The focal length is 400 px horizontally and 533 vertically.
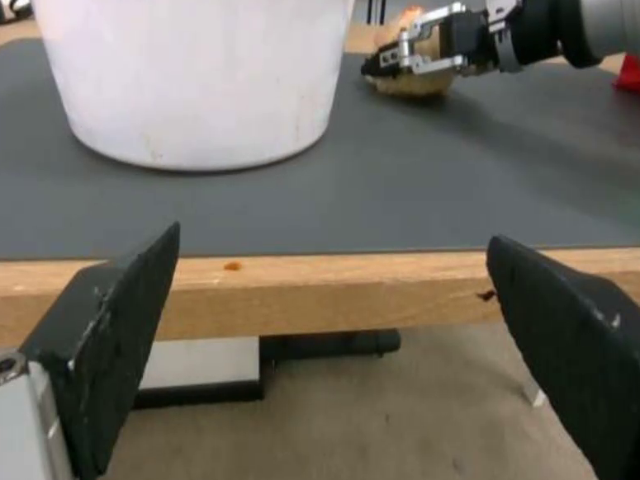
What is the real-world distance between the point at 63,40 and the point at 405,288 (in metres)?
0.219

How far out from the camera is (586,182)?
0.989ft

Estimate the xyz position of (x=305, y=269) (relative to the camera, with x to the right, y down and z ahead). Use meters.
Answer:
(-0.008, 0.011, 0.201)

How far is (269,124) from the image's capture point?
248 millimetres

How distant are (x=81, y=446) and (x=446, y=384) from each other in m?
1.294

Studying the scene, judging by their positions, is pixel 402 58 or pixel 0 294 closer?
pixel 0 294

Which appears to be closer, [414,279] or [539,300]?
[539,300]

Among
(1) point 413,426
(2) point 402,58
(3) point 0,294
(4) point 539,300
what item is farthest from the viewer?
(1) point 413,426

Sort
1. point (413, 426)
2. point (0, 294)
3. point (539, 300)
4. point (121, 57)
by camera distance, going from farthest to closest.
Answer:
1. point (413, 426)
2. point (121, 57)
3. point (0, 294)
4. point (539, 300)

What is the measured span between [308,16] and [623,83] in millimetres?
487

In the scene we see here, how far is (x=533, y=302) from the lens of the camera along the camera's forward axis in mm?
108

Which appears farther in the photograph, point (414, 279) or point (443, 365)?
point (443, 365)

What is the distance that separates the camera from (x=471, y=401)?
121.7cm

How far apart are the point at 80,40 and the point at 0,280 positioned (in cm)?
10.6

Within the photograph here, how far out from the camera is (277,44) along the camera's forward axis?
0.223 meters

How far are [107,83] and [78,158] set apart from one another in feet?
0.182

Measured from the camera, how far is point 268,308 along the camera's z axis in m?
0.196

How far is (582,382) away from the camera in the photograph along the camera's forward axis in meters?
0.092

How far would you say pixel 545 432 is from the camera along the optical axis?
1.163 m

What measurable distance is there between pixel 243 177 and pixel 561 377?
0.197 metres

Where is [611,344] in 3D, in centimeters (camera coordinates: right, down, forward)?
(6.0, 1.6, 8.4)

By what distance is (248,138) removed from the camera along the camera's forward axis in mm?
246

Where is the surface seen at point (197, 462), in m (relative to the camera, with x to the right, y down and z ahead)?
(-0.313, 0.427, 0.999)
